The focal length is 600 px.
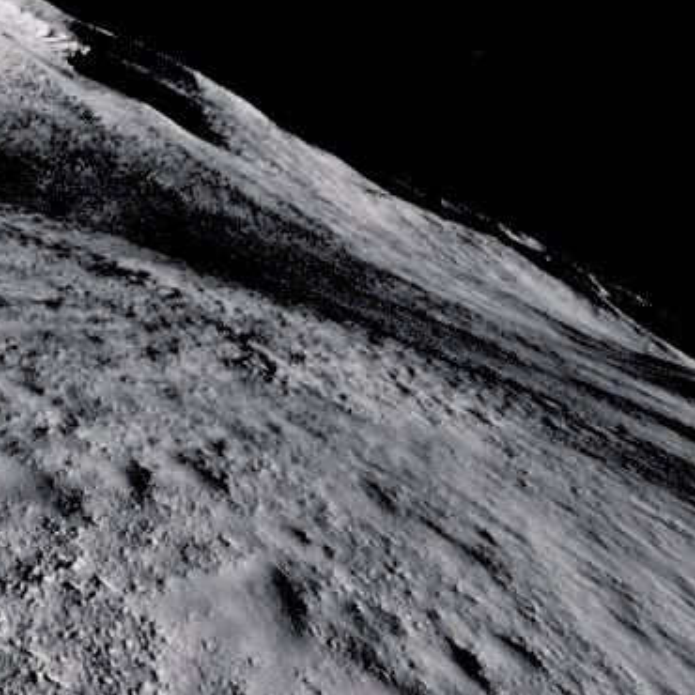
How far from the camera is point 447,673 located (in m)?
5.95

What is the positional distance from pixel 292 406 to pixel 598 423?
76.3 feet

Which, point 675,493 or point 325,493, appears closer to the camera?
point 325,493

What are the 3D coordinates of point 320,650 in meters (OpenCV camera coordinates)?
(-0.21, 2.59, 5.48)

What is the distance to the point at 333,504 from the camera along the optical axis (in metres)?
8.82

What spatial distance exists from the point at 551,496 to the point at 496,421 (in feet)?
25.8

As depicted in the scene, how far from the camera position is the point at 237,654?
197 inches

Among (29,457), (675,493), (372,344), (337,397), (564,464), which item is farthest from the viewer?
(372,344)

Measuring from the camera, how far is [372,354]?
27891 millimetres

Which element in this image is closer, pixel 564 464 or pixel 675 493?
pixel 564 464

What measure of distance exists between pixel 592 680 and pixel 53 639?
223 inches

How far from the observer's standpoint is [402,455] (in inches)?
512

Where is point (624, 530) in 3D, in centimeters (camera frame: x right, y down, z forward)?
(672, 437, 1459)

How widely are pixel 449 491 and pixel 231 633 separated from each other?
729 centimetres

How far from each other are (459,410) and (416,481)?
427 inches

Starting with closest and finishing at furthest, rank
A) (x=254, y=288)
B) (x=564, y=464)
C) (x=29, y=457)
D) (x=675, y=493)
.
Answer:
1. (x=29, y=457)
2. (x=564, y=464)
3. (x=675, y=493)
4. (x=254, y=288)

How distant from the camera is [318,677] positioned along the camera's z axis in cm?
515

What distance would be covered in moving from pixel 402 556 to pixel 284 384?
770 cm

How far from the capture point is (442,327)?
5250 centimetres

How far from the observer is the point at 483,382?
32.3m

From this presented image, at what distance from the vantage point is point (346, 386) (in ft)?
59.9

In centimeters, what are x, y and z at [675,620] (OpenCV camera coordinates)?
(542, 446, 1005)

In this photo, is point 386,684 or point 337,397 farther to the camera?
point 337,397
